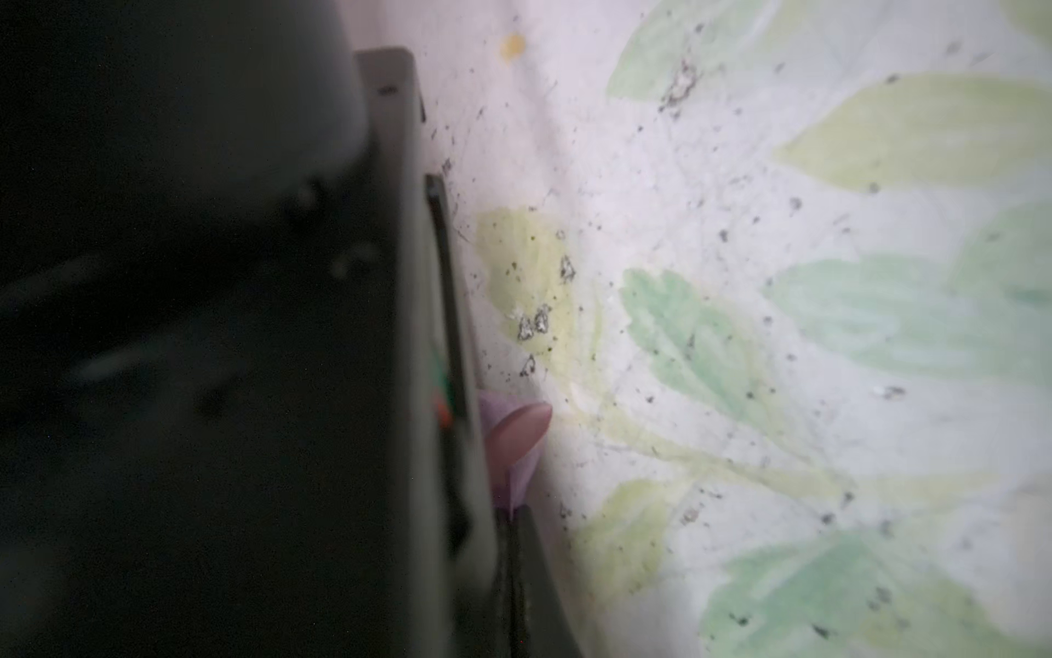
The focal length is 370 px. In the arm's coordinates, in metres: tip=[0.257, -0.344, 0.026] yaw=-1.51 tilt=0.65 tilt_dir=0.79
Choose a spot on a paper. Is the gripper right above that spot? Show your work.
Paper: pixel (515, 436)
Spot straight below the gripper: (533, 503)
Offset right in the picture ~ -0.005 m
Offset up in the picture ~ 0.018 m
Picture right, in the arm's axes = (cos(yaw), sin(yaw)) = (cos(-1.51), sin(-1.51)) = (0.061, -0.998)
Picture up, in the arm's axes = (-sin(yaw), cos(yaw)) = (0.998, 0.061)
Move = offset right * picture right + offset up * picture up = -0.005 * (0.061, -0.998) + 0.018 * (0.998, 0.061) = (0.018, 0.006) m
Goal = tip + move = (0.257, -0.344) + (0.018, 0.006) = (0.275, -0.338) m
Length of the move = sqrt(0.018**2 + 0.006**2) = 0.019 m
Lined up (within 0.02 m)? 0.019 < 0.02, so yes
